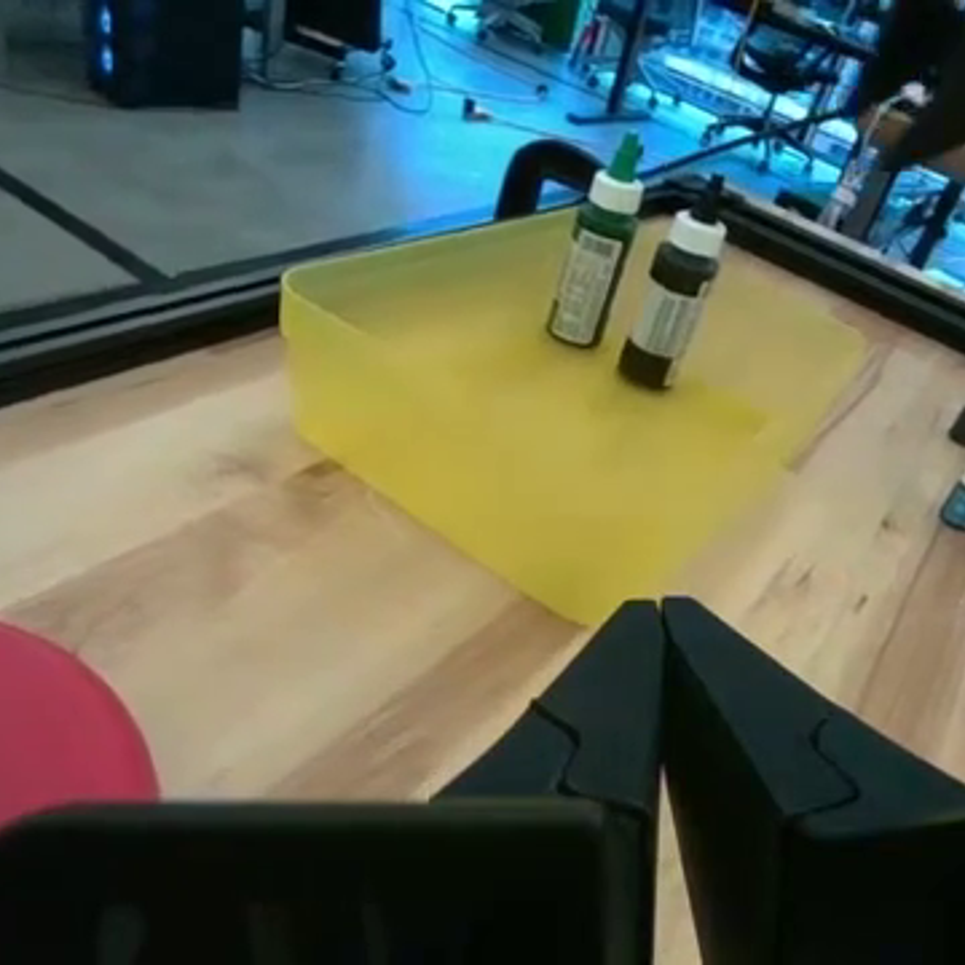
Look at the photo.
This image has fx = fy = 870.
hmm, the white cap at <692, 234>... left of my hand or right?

Should be right.

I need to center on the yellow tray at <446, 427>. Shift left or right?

Left.

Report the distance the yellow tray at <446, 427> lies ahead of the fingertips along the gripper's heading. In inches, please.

Something like 8.3 inches.

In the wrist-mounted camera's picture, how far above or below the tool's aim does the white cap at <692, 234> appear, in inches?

Target offset 1.1 inches up.

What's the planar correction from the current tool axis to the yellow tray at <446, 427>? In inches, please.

It's 2.4 inches left and 1.2 inches down.

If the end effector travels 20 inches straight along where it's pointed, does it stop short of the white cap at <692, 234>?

No

